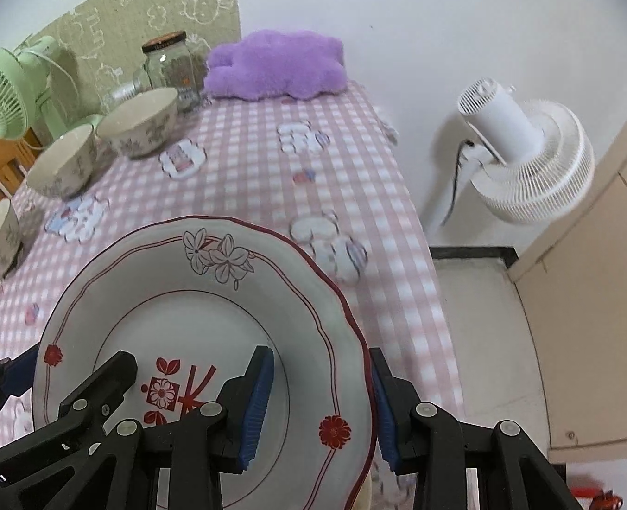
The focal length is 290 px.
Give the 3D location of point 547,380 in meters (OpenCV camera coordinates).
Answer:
(0.952, 0.477, 0.779)

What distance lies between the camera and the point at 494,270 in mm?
1083

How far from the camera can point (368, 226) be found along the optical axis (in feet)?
0.87

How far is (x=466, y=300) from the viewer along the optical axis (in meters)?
1.01

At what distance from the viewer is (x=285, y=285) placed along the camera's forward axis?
0.12 metres

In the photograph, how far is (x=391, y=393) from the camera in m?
0.08

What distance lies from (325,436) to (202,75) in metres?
0.51

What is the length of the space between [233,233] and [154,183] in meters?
0.24

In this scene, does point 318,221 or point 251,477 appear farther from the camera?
point 318,221

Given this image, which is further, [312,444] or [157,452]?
[312,444]

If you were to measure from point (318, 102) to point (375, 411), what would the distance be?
1.415 feet

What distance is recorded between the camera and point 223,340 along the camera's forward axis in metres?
0.13

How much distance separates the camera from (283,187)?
29.3 centimetres

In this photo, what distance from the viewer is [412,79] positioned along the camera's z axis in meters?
0.47

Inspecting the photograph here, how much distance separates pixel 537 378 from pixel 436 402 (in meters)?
1.11

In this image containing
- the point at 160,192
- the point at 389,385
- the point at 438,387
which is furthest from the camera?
the point at 160,192

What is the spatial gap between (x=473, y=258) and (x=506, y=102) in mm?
902

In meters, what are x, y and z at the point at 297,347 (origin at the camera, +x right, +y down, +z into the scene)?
(-0.007, 0.039, 0.116)

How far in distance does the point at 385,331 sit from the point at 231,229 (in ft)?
0.46

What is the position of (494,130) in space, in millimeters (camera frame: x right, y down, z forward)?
(295, -214, 371)

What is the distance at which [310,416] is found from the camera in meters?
0.10

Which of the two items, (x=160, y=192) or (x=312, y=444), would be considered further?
(x=160, y=192)

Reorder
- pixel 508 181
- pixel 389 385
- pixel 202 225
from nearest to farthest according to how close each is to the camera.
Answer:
pixel 389 385 → pixel 202 225 → pixel 508 181
